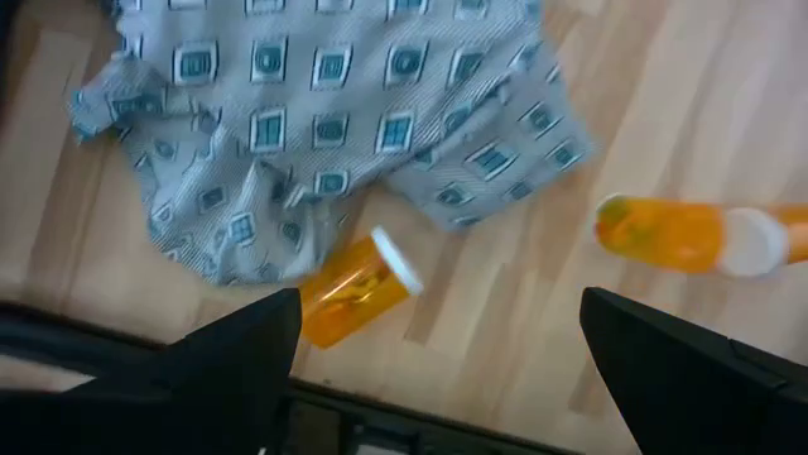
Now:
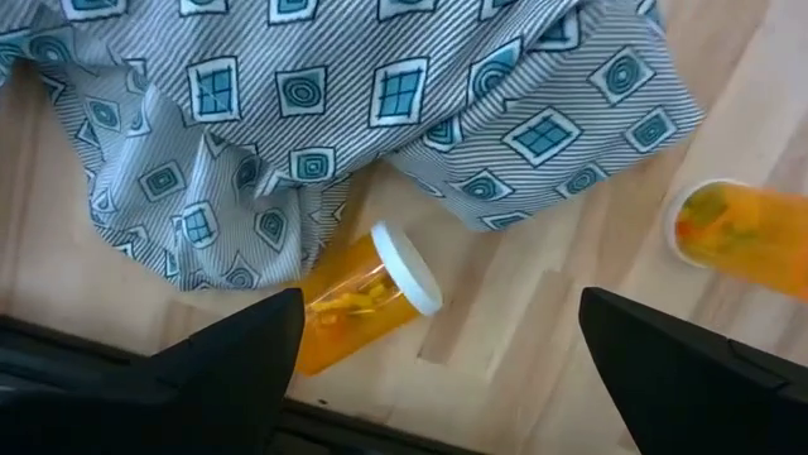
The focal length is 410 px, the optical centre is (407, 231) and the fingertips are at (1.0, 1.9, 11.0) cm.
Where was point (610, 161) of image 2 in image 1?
[537, 176]
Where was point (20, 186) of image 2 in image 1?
[87, 205]
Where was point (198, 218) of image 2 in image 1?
[243, 222]
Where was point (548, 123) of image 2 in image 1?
[494, 151]
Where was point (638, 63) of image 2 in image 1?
[549, 112]
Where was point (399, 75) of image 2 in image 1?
[396, 121]
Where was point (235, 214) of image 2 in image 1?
[266, 222]
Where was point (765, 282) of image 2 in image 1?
[666, 266]
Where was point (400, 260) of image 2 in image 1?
[394, 253]
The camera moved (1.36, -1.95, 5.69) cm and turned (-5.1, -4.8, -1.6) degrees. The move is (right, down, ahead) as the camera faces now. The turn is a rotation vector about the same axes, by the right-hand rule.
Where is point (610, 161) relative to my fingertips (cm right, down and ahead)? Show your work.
In image 1: (537, 176)
Lens distortion: small
Without the rotation = (537, 176) rotated by (5.1, 4.8, 1.6) degrees = (581, 140)
Parallax in x = 581 - 610 = -29 px
Pixels from centre = 581 - 407 = 174 px
Depth = (focal length · move right - pixels from centre · move ahead) / parallax = (410 · 1.36 - 174 · 5.69) / (-29) = (557.6 - 990.06) / (-29) = -432.46 / (-29) = 14.9 cm
Right of the camera = (x - centre x) · depth / focal length = (610 - 407) · 14.9 / 410 = 7.4 cm
Down from the camera = (y - centre y) · depth / focal length = (161 - 231) · 14.9 / 410 = -2.5 cm
From the fingertips = (right, down, depth) - fingertips = (7.4, -2.5, 14.9) - (1.0, 1.9, 11.0) = (6.4, -4.4, 3.9) cm
Would closing now pinch that exact spot? no
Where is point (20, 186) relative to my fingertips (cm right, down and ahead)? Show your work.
In image 1: (87, 205)
Lens distortion: small
Without the rotation = (87, 205) rotated by (5.1, 4.8, 1.6) degrees = (137, 163)
Parallax in x = 137 - 20 = 117 px
Pixels from centre = 137 - 407 = -270 px
Depth = (focal length · move right - pixels from centre · move ahead) / parallax = (410 · 1.36 - (-270) · 5.69) / 117 = (557.6 - (-1536.3)) / 117 = 2093.9 / 117 = 17.9 cm
Right of the camera ≈ -17.1 cm
Down from the camera ≈ -2.0 cm
From the fingertips = (right, down, depth) - fingertips = (-17.1, -2.0, 17.9) - (1.0, 1.9, 11.0) = (-18.1, -3.9, 6.9) cm
Would closing now pinch that exact spot? no
